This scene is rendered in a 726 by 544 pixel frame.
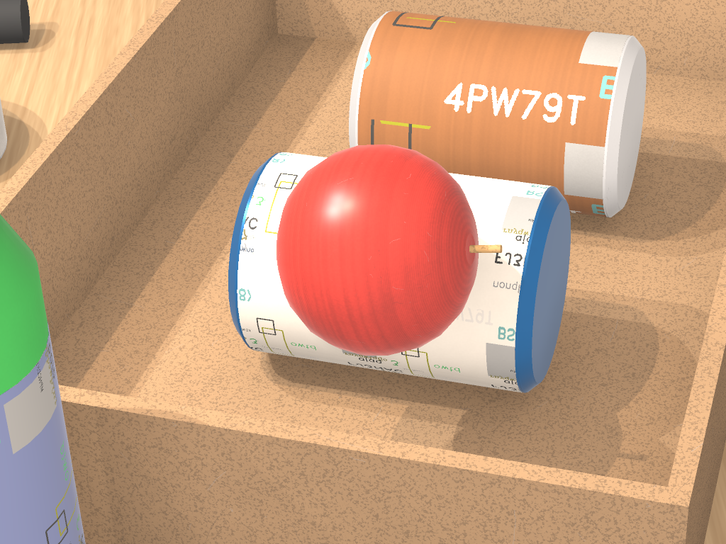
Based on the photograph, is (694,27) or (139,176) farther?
(694,27)

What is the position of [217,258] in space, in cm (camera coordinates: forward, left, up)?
(72.9, 5.9, 0.6)

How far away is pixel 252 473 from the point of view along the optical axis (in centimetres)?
53.4

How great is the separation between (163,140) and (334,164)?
21.4 centimetres

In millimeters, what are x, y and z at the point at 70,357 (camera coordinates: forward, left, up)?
(677, 110, -32)

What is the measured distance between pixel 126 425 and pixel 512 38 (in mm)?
262

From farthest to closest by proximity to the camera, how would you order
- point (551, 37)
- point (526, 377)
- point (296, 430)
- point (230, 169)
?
point (230, 169) > point (551, 37) > point (526, 377) > point (296, 430)

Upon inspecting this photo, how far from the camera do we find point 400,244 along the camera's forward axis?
54.7cm

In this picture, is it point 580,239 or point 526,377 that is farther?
point 580,239

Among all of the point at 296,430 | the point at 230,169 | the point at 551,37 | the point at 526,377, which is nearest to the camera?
the point at 296,430

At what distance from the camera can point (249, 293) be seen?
24.84 inches

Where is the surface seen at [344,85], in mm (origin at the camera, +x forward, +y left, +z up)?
(843, 9, 88)

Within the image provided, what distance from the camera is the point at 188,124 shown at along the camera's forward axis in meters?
0.79

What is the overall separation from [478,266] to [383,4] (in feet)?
0.94

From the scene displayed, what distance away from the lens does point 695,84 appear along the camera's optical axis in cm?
83.2

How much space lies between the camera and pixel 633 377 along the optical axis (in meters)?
0.66

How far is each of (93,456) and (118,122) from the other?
0.666 feet

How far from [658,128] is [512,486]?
0.33 m

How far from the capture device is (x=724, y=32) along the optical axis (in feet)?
2.69

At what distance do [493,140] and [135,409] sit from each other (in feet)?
0.75

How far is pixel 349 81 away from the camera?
0.85m

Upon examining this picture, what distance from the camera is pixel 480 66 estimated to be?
0.71 meters

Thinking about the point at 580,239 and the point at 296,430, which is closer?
the point at 296,430
